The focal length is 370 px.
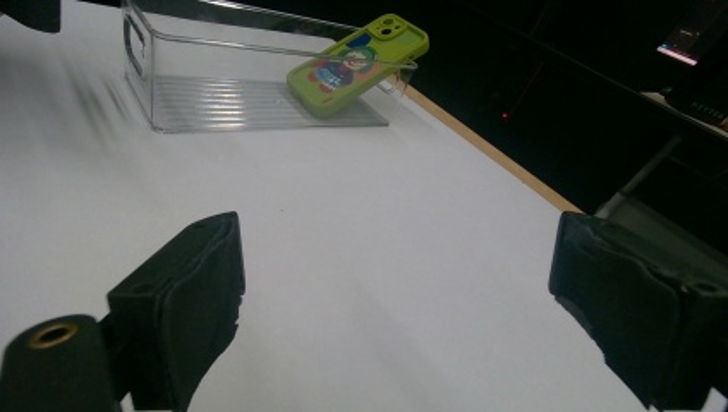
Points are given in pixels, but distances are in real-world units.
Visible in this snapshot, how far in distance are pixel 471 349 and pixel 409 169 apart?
19.3cm

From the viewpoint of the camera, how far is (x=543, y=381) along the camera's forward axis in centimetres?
22.3

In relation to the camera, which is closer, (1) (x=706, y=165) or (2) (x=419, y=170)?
(2) (x=419, y=170)

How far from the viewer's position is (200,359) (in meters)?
0.07

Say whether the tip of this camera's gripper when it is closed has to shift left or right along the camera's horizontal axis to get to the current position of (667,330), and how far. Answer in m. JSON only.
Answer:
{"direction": "right", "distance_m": 0.042}

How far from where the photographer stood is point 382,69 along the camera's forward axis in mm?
370

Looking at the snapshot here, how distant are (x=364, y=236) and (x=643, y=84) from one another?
152.3cm

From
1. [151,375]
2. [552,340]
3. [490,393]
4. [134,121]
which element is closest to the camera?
[151,375]

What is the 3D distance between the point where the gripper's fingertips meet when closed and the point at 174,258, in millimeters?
62

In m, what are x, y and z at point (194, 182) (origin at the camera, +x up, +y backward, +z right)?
(0.015, -0.253, -0.114)

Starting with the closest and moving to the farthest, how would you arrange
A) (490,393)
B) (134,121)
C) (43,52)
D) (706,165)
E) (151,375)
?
(151,375), (490,393), (134,121), (43,52), (706,165)

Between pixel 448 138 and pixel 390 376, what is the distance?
0.34 meters

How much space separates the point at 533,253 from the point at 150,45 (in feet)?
1.10

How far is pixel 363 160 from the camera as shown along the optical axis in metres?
0.35

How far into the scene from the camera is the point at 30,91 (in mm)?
265

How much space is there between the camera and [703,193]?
142.1 cm

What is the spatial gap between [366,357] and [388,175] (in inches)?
7.39

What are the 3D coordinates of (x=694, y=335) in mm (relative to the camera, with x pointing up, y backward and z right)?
(-21, -59, 53)

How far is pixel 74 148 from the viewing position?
0.783 ft

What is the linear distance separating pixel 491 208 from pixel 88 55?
0.40 meters

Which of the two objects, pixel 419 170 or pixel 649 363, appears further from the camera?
pixel 419 170

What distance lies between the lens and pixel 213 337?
0.244 feet

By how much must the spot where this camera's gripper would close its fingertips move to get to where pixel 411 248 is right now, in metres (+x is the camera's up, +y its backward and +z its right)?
(-0.025, -0.166, 0.027)

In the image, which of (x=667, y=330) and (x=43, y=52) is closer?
(x=667, y=330)

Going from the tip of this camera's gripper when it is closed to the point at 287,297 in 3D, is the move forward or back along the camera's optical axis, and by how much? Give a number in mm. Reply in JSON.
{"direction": "forward", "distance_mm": 96}

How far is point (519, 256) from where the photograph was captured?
0.32m

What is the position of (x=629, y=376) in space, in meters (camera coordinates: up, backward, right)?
(-0.033, -0.071, 0.051)
